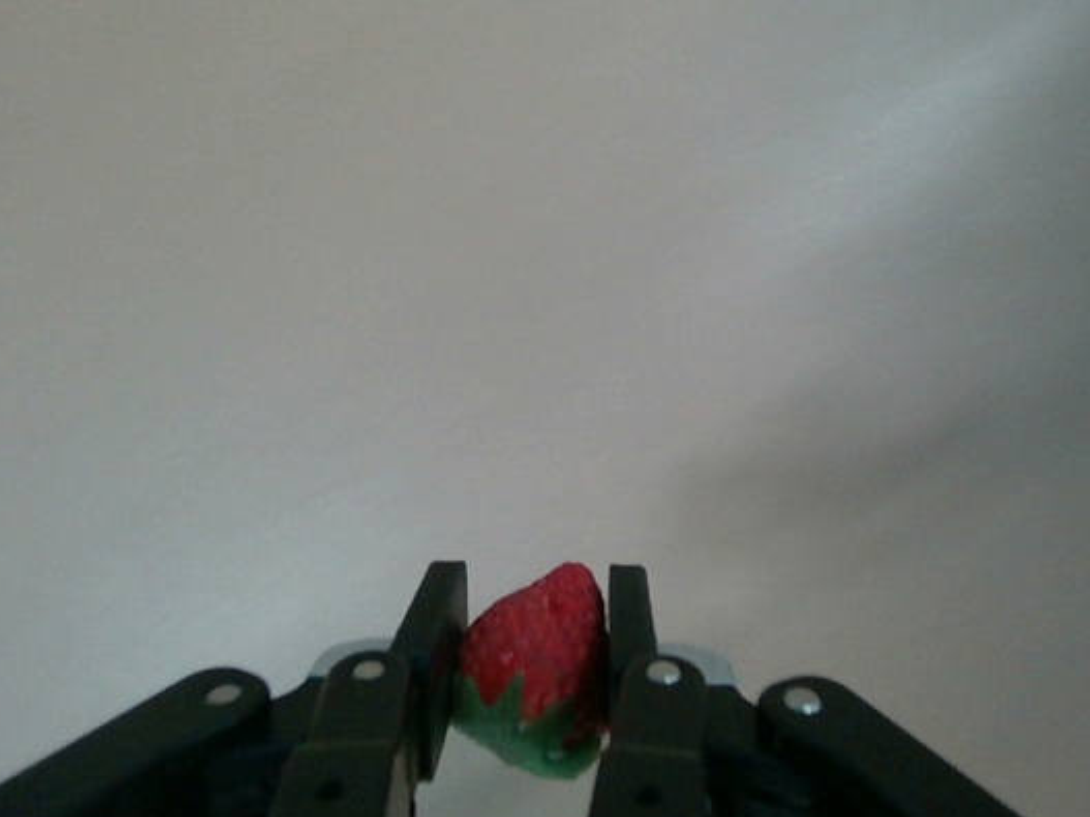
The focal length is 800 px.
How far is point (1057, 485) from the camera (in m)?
0.237
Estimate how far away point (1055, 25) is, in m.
0.249
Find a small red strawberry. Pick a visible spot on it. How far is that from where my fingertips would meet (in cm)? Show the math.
Where the fingertips would meet: pixel (535, 640), depth ≈ 16.4 cm
Small red strawberry: pixel (532, 664), depth ≈ 12.7 cm
Forward = object depth − fingertip depth = 12.7 − 16.4 = -3.7 cm
Right of the fingertips ≈ 0.2 cm
Down from the fingertips ≈ -1.0 cm
Straight-line distance = √(forward² + right² + down²) = √((-3.7)² + 0.2² + (-1.0)²) = 3.8 cm
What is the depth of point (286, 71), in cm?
28.4
